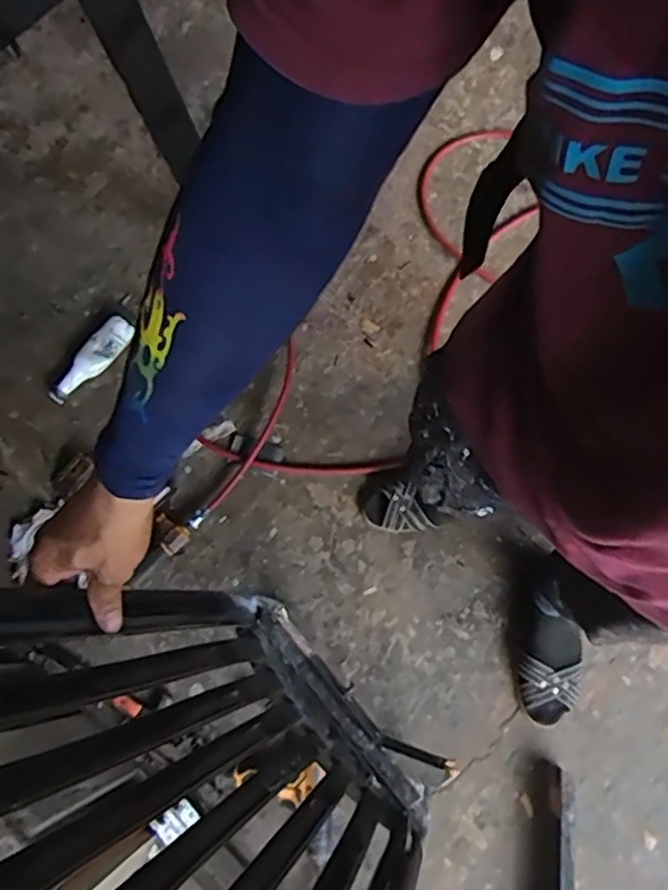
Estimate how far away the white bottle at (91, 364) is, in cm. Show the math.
Edges: (129, 321), (51, 399)
Actual size ≈ 22.9 cm
Apparent size = sqrt((129 - 51)^2 + (399 - 321)^2) = 110 px
Focal length ≈ 690 px
Depth = focal length * actual size / apparent size = 690 * 22.9 / 110 = 143.6 cm
